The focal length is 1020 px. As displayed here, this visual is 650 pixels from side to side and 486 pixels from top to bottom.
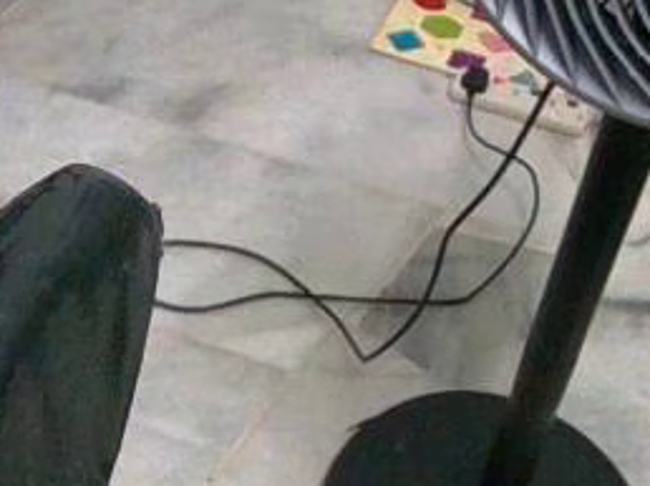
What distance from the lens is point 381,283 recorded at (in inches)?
42.78

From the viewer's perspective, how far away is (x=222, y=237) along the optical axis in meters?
1.11

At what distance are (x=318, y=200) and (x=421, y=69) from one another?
11.28 inches

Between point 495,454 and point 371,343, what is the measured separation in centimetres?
24.8

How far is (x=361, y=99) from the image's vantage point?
1.29m

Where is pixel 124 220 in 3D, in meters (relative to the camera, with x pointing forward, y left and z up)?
(0.091, 0.018, 0.002)

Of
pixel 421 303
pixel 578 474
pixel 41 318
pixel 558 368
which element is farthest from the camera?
pixel 421 303

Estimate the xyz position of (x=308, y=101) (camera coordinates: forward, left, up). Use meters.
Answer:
(1.281, 0.022, 0.178)

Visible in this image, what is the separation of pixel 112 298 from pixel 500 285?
1032 mm

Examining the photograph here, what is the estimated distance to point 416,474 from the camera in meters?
0.91

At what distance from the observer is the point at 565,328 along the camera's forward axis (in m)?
0.69

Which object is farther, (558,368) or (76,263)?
(558,368)

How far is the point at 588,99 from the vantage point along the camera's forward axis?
43.3 cm

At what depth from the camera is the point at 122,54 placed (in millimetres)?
1319

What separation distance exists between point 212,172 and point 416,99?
0.29 m

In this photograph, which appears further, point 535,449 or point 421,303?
point 421,303

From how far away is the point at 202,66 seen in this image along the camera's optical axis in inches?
51.64

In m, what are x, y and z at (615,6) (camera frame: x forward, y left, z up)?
(0.415, -0.121, 0.099)

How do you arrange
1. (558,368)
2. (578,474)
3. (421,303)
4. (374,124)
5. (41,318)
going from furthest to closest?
(374,124) → (421,303) → (578,474) → (558,368) → (41,318)

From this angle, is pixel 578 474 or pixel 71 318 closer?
pixel 71 318

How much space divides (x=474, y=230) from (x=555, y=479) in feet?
1.08

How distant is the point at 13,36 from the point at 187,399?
1.981 ft

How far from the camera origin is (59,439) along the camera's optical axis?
0.255 feet
